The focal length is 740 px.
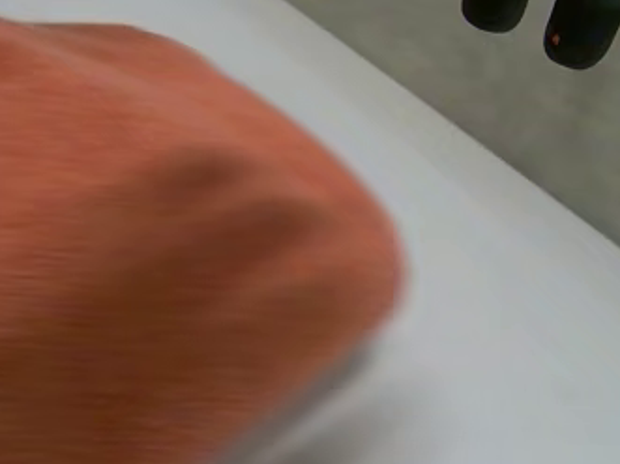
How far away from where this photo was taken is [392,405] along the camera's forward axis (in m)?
0.29

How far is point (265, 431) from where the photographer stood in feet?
0.79

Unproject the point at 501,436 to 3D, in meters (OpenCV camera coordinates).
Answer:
(0.078, 0.084, 0.308)

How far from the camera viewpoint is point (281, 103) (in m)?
0.51

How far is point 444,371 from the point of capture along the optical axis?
0.33 m

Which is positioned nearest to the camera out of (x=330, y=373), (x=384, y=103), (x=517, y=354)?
(x=330, y=373)

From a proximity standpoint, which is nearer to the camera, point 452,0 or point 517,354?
point 517,354

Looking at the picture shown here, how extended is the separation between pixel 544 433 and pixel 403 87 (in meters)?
0.51

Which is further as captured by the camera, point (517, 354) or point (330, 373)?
point (517, 354)

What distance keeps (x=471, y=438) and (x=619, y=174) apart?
1.493 feet

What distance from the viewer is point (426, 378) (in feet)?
1.03

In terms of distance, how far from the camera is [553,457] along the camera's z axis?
315mm

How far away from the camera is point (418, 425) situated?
285mm

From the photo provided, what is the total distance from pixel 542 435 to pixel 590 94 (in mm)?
440

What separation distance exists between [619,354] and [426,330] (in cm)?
16.7

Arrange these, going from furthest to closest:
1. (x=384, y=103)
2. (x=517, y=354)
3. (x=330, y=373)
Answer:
(x=384, y=103), (x=517, y=354), (x=330, y=373)

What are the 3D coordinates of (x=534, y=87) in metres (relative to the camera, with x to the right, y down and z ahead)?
(0.210, -0.136, 0.706)

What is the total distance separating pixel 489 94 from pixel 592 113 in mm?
98

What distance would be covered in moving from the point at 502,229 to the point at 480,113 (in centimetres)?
23.0

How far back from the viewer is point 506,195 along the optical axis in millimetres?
621

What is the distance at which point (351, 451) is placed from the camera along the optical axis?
25.3cm

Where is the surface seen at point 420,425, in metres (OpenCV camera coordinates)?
(0.042, 0.074, 0.285)

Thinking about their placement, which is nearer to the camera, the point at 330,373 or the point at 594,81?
the point at 330,373
